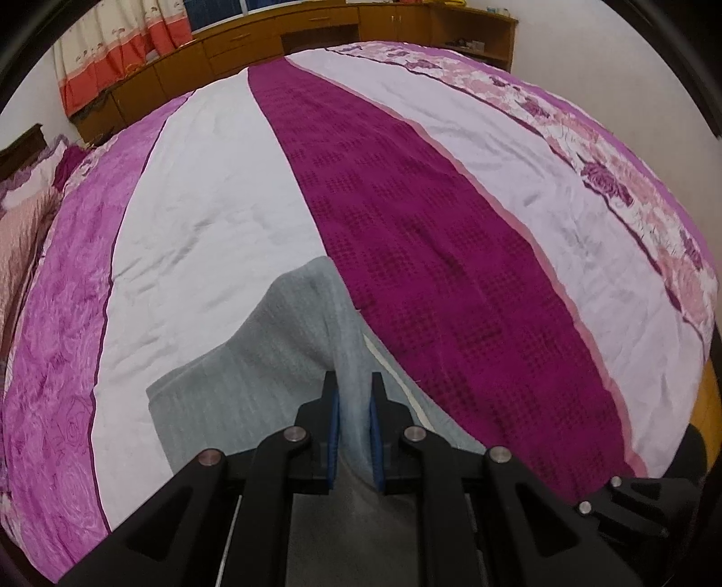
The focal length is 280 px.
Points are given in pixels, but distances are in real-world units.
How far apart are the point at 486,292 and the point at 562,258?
0.105 m

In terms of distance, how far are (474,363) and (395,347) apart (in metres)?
0.057

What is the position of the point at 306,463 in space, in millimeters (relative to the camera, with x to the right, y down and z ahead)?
(-12, 44, 68)

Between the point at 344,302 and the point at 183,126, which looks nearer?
the point at 344,302

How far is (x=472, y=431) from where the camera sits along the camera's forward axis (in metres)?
0.155

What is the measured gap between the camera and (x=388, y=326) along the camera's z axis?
197 millimetres

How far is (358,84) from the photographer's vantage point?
0.466 metres

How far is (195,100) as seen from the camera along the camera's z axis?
680 millimetres

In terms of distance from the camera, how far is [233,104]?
1.718 feet

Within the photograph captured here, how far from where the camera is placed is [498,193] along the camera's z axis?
0.833 feet

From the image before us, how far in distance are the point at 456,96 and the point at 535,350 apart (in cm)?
49.1

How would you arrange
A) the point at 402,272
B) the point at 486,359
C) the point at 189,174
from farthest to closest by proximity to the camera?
the point at 189,174, the point at 402,272, the point at 486,359

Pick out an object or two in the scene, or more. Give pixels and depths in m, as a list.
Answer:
- bed [217, 217]: 0.283 m

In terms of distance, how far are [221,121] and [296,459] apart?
25.54 inches

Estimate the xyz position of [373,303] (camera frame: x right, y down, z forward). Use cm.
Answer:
(1.8, -0.2, 20.7)

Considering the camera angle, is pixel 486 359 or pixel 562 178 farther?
pixel 562 178

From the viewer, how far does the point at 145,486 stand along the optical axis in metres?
0.145

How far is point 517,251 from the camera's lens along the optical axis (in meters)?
0.216
